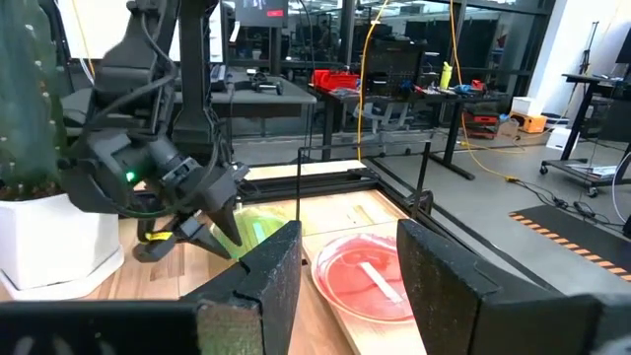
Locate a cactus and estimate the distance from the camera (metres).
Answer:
[40, 148], 0.338 metres

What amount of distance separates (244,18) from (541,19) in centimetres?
482.4

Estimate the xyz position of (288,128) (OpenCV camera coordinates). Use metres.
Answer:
(-0.376, -0.557, 3.616)

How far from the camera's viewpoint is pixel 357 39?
341.2 cm

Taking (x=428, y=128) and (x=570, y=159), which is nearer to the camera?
(x=570, y=159)

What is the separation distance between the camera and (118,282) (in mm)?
416

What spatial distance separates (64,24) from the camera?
2198mm

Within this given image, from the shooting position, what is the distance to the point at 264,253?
0.078 metres

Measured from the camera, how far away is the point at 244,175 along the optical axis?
457mm

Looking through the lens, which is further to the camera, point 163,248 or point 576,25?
point 576,25

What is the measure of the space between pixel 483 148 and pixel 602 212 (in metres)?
1.584

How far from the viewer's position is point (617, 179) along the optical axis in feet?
9.417

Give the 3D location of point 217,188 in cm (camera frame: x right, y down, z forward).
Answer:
(-11.8, 1.2, 36.4)

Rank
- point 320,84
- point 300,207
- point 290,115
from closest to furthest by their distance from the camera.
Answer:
point 300,207 < point 290,115 < point 320,84

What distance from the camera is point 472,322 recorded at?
0.064 meters

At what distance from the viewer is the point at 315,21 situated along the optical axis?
10.819 feet

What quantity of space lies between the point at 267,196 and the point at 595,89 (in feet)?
12.031

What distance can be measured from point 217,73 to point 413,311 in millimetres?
1029
